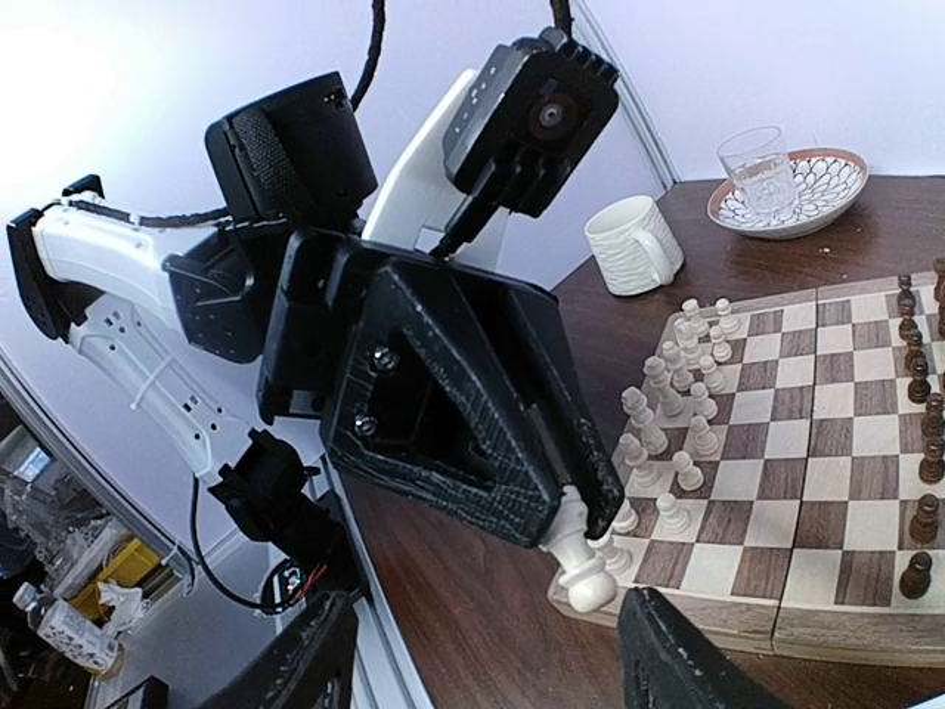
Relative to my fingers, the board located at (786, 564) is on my right.
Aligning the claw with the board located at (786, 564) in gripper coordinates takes 15.6 centimetres right and 9.8 centimetres down.
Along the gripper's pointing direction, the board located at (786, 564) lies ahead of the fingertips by 8.5 centimetres.
